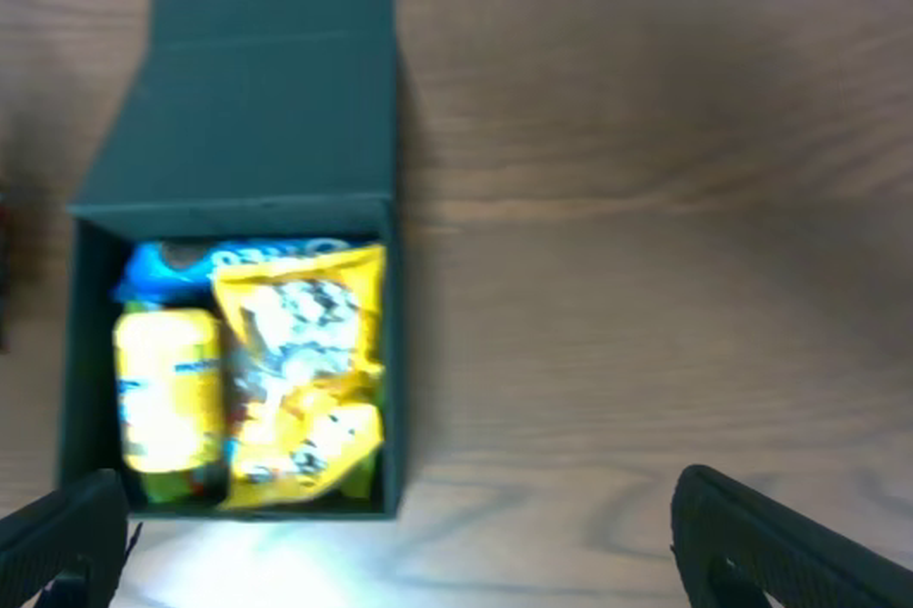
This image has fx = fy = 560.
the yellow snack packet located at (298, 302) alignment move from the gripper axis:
5.8 cm to the left and 6.7 cm down.
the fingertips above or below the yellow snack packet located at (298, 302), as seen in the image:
Below.
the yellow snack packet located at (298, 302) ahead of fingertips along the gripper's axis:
23.9 cm.
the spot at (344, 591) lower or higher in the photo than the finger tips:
Lower.
